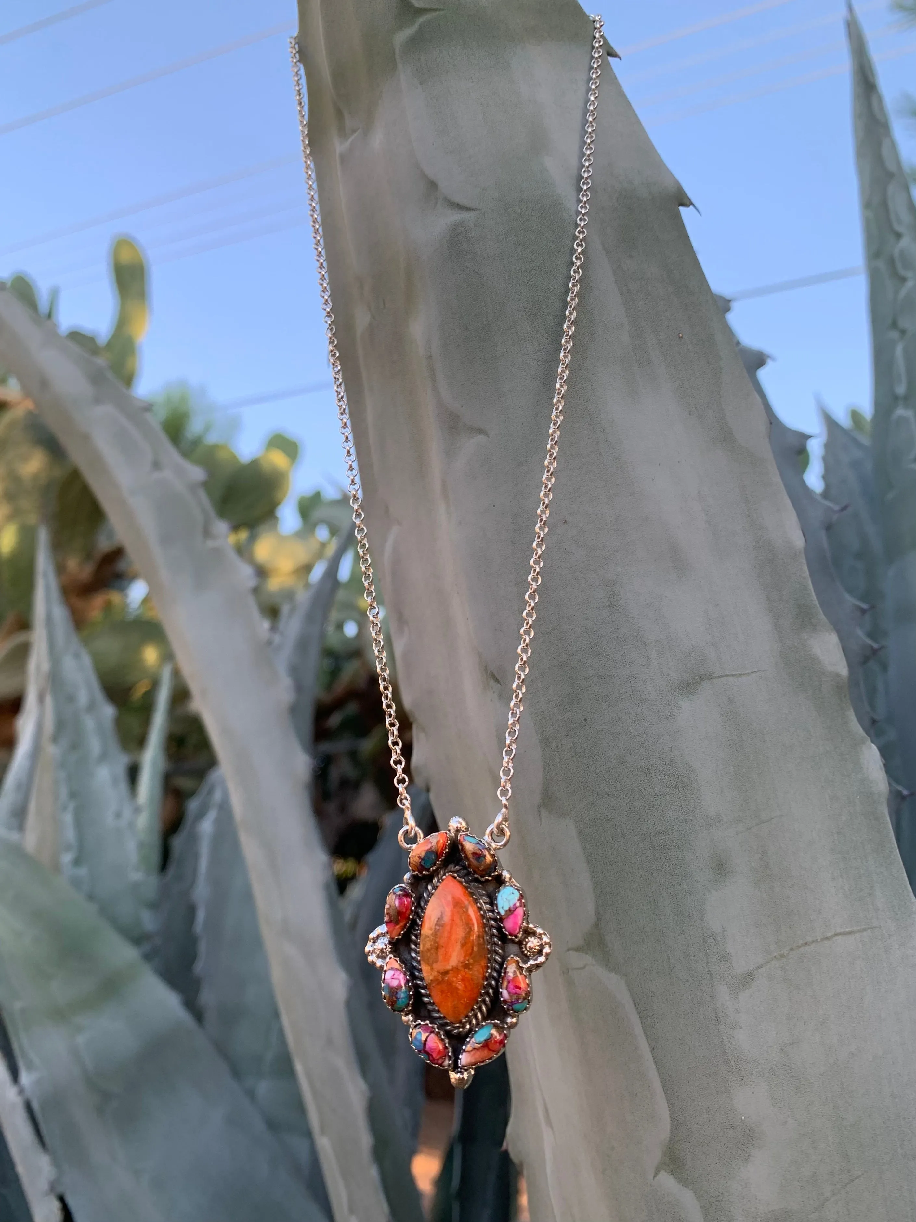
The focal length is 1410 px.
Width-wise, the teardrop stone @ 453,949 comes in at 12 millimetres.
The silver bezel setting @ 490,949 is approximately 17 millimetres in width.
Measured along its longest side, the teardrop stone @ 453,949 is about 28 millimetres.
In camera coordinates, the teardrop stone @ 453,949 has a depth of 265 millimetres.
